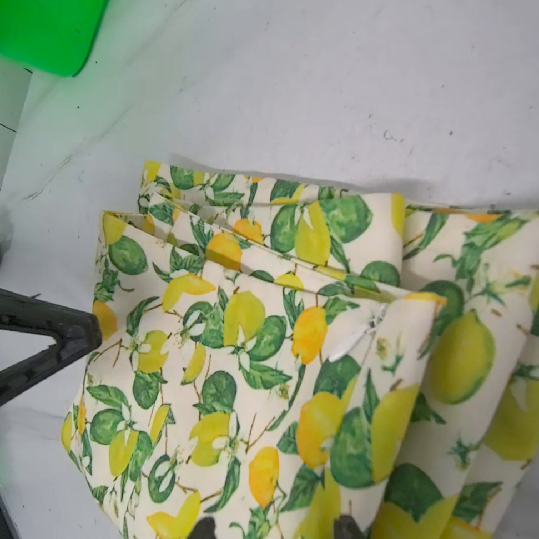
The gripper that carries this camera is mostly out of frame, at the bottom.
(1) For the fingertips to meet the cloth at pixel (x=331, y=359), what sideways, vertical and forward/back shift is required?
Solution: right: 2.2 cm, up: 1.4 cm and forward: 5.5 cm
